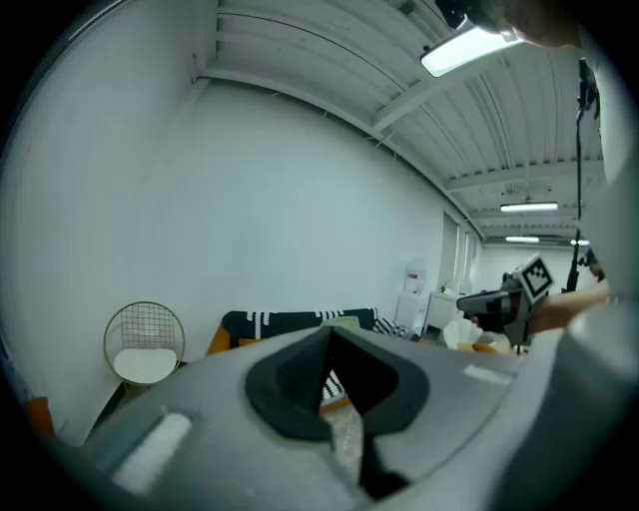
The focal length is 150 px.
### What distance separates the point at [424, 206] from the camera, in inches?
95.1

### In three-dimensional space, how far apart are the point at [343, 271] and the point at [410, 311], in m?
1.281

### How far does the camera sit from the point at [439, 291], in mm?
2899

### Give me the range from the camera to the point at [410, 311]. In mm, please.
2004

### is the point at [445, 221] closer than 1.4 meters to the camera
No

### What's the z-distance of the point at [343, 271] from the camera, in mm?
1735

